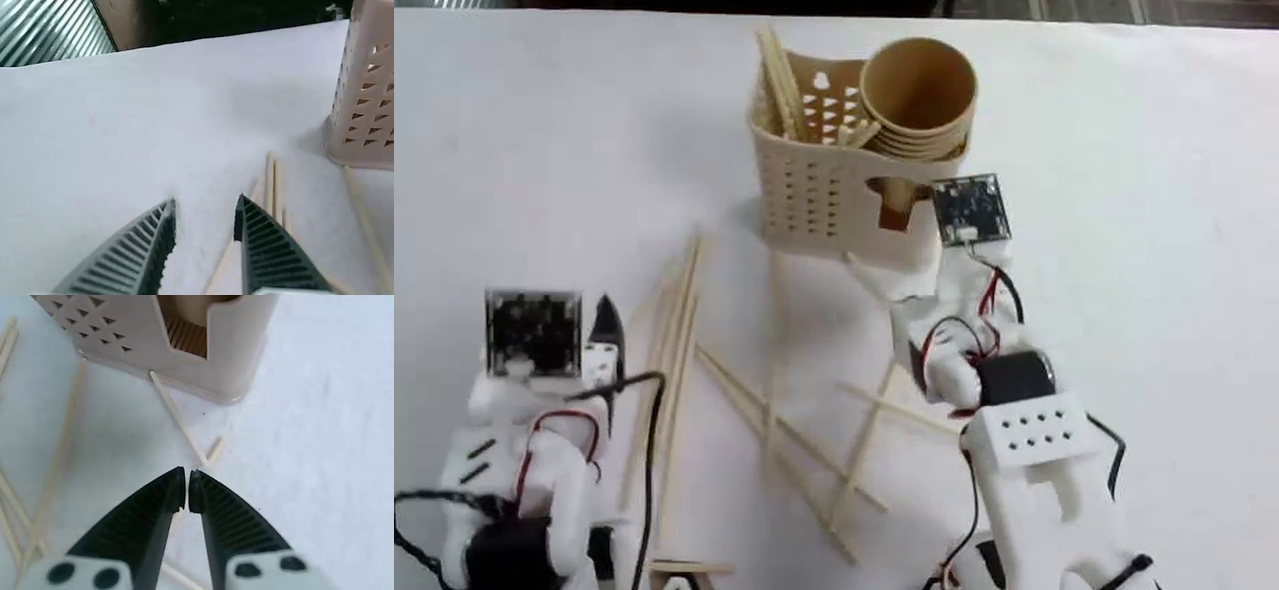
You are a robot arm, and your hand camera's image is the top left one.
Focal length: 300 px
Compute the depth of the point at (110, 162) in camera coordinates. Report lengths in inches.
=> ~13.5 inches.
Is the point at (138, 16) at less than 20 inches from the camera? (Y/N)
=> N.
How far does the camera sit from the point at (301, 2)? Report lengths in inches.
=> ~27.2 inches.
